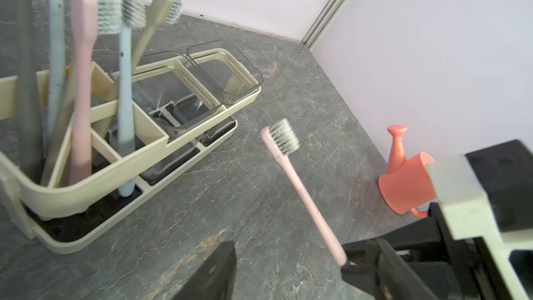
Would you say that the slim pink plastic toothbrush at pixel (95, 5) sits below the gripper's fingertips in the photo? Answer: No
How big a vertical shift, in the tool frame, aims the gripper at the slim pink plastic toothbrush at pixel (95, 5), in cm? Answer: Up 9.1 centimetres
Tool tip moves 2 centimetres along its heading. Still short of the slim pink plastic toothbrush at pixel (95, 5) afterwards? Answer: Yes
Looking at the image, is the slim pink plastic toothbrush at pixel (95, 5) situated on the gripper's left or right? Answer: Left
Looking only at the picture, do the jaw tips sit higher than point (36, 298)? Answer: Yes
